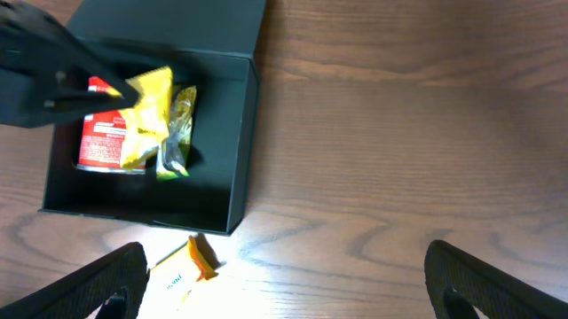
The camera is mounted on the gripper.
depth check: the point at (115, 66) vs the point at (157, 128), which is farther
the point at (115, 66)
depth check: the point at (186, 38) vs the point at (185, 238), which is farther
the point at (185, 238)
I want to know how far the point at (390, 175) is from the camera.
360 mm
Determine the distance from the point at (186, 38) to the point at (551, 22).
441 mm
